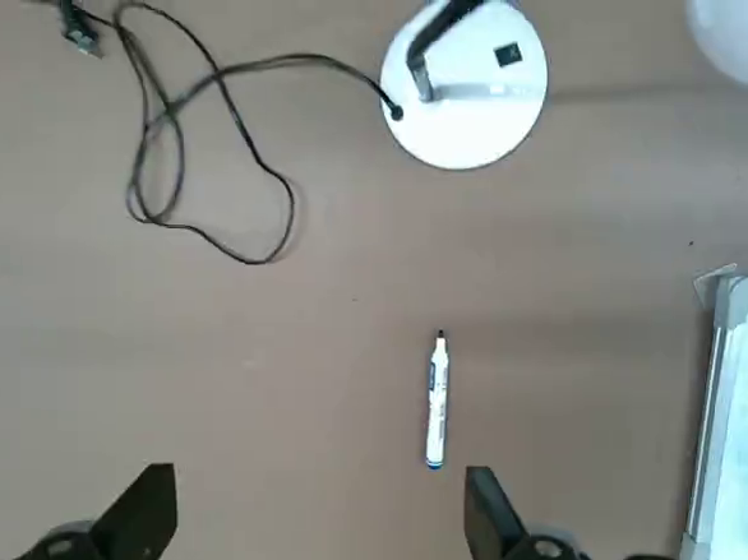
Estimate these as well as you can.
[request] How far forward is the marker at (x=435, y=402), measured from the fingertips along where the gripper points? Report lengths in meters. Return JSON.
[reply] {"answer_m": 0.309}
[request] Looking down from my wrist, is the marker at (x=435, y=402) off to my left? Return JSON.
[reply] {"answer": false}
